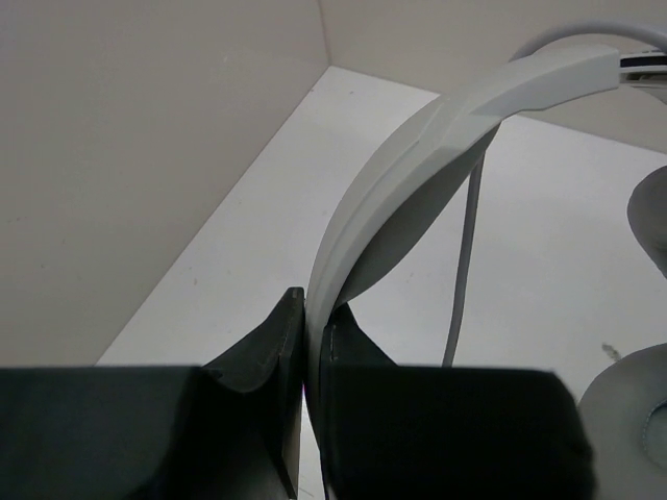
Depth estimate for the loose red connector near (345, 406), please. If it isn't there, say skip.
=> skip
Estimate the distance from the camera to the spot at (9, 122).
=> 334 mm.
From the camera, how far is the spot at (255, 170)?
=> 638 mm.
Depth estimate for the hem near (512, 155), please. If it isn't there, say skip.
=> skip
The headphones near (417, 135) is how far from the camera? If it isn't there, say skip.
=> 99 mm.
